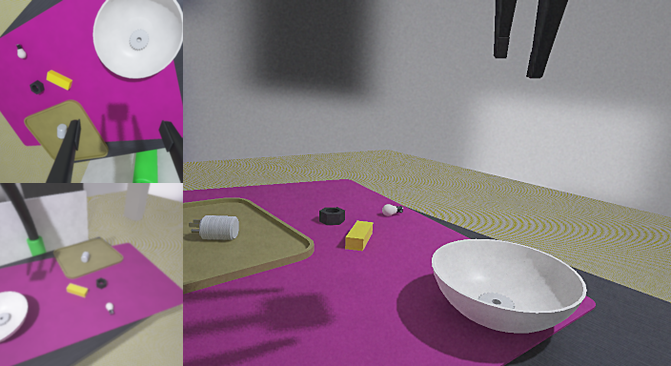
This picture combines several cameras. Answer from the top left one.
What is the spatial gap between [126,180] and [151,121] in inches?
14.45

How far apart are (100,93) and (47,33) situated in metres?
0.218

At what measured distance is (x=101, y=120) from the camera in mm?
477

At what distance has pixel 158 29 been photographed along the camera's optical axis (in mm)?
300

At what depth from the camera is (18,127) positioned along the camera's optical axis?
26.17 inches

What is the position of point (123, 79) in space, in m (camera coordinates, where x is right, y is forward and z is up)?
(0.085, 0.385, 0.031)

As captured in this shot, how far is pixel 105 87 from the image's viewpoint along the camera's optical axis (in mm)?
416

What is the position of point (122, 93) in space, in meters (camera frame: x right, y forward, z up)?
(0.087, 0.405, -0.006)

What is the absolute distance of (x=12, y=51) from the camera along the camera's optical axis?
0.475 meters

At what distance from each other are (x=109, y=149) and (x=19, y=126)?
401 millimetres

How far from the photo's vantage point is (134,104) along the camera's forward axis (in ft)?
1.337

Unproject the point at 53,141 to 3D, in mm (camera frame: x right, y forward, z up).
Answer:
(-154, 615, -204)

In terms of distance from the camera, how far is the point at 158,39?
30.8cm

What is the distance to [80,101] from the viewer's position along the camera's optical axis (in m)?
0.471

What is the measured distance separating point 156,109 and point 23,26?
1.414 ft

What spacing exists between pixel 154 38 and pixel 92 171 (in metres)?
0.736

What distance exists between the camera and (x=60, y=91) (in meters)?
0.482
